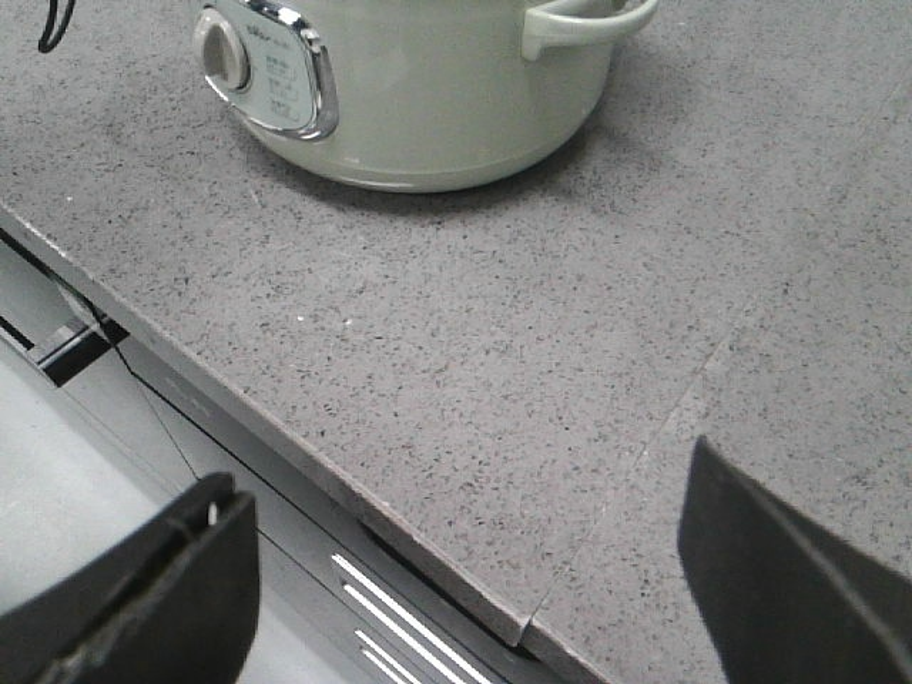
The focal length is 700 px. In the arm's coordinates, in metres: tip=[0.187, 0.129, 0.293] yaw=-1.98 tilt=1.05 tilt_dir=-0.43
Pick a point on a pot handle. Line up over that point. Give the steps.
Pot handle: pixel (552, 27)
Going straight down, the gripper lands: below the picture
Offset right in the picture ≈ 0.044 m
Offset up in the picture ≈ 0.250 m
Picture right, in the arm's axes = (cos(yaw), sin(yaw)) = (cos(-1.98), sin(-1.98)) = (-0.398, -0.917)
Picture up, in the arm's axes = (-sin(yaw), cos(yaw)) = (0.917, -0.398)
Move = offset right * picture right + offset up * picture up = 0.044 * (-0.398, -0.917) + 0.250 * (0.917, -0.398) = (0.212, -0.140) m
New position = tip + move = (0.187, 0.129) + (0.212, -0.140) = (0.399, -0.011) m
Length of the move = sqrt(0.212^2 + (-0.140)^2) = 0.254 m
Lined up before moving (within 0.02 m)? 0.254 >= 0.02, so no
